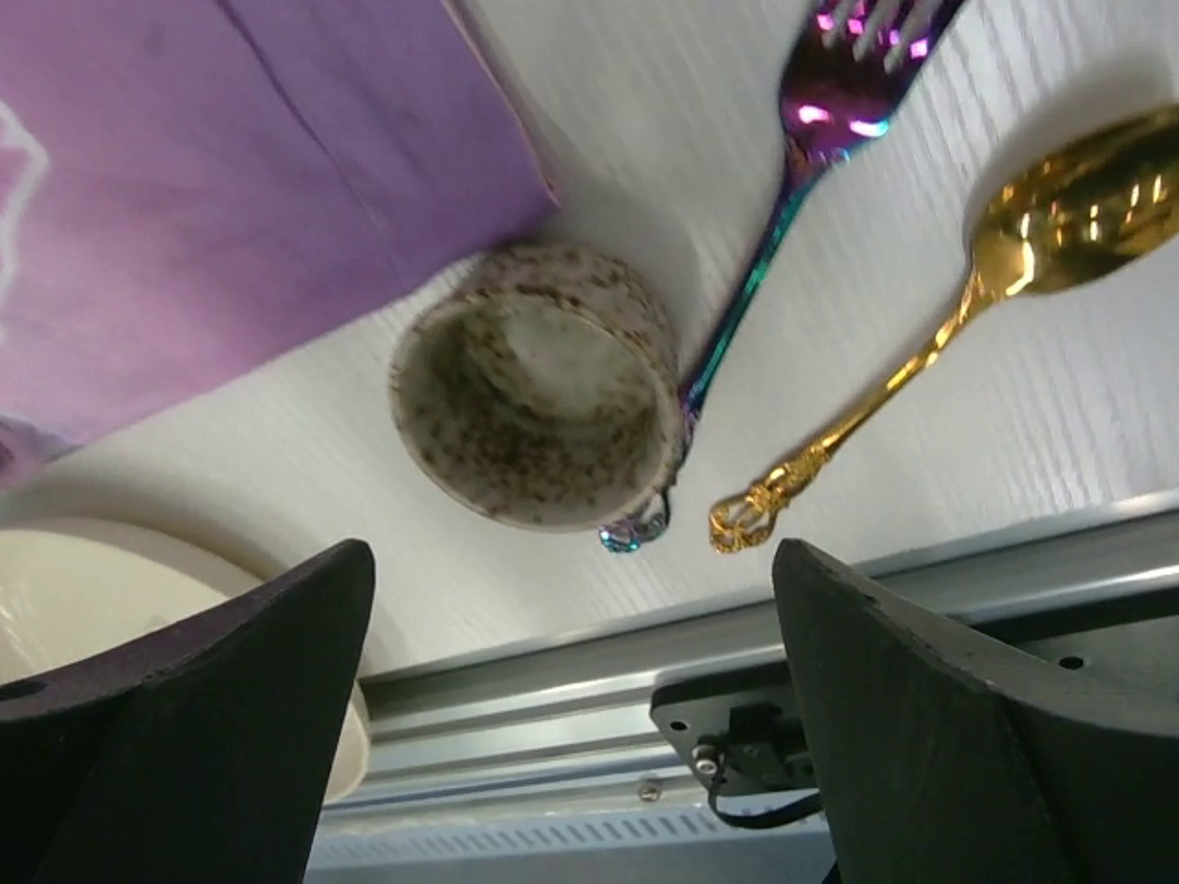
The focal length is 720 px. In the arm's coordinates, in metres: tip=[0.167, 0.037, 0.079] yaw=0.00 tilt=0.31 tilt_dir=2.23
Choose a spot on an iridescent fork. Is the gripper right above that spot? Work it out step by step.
Iridescent fork: pixel (811, 129)
Going straight down, the gripper lands at: (621, 381)
Gap right in the image ≈ 0.039 m
Gap up in the image ≈ 0.068 m
Image right, in the arm's axes = (cos(yaw), sin(yaw)) = (cos(0.00), sin(0.00)) = (1.000, 0.000)
Image up, in the arm's axes = (-sin(yaw), cos(yaw)) = (0.000, 1.000)
Move = gap right · image right + gap up · image up = 0.039 · (1.000, 0.000) + 0.068 · (0.000, 1.000) = (0.039, 0.068) m
Target = tip + move = (0.167, 0.037) + (0.039, 0.068) = (0.206, 0.105) m
Distance to move = √(0.039² + 0.068²) = 0.078 m
Lined up (within 0.02 m)? 0.078 ≥ 0.02, so no
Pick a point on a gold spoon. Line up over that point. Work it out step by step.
Gold spoon: pixel (995, 277)
Going straight down, the gripper lands at: (621, 381)
Gap right in the image ≈ 0.086 m
Gap up in the image ≈ 0.039 m
Image right, in the arm's axes = (cos(yaw), sin(yaw)) = (cos(0.00), sin(0.00)) = (1.000, 0.000)
Image up, in the arm's axes = (-sin(yaw), cos(yaw)) = (0.000, 1.000)
Move = gap right · image right + gap up · image up = 0.086 · (1.000, 0.000) + 0.039 · (0.000, 1.000) = (0.086, 0.039) m
Target = tip + move = (0.167, 0.037) + (0.086, 0.039) = (0.253, 0.076) m
Distance to move = √(0.086² + 0.039²) = 0.094 m
Lined up to begin with (within 0.02 m)? 0.094 ≥ 0.02, so no
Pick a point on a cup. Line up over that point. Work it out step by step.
Cup: pixel (536, 389)
Going straight down, the gripper lands at: (621, 381)
Gap right in the image ≈ -0.025 m
Gap up in the image ≈ -0.007 m
Image right, in the arm's axes = (cos(yaw), sin(yaw)) = (cos(0.00), sin(0.00)) = (1.000, 0.000)
Image up, in the arm's axes = (-sin(yaw), cos(yaw)) = (0.000, 1.000)
Move = gap right · image right + gap up · image up = -0.025 · (1.000, 0.000) + (-0.007) · (0.000, 1.000) = (-0.025, -0.007) m
Target = tip + move = (0.167, 0.037) + (-0.025, -0.007) = (0.142, 0.030) m
Distance to move = √((-0.025)² + (-0.007)²) = 0.026 m
Lined up to begin with (within 0.02 m)? 0.026 ≥ 0.02, so no
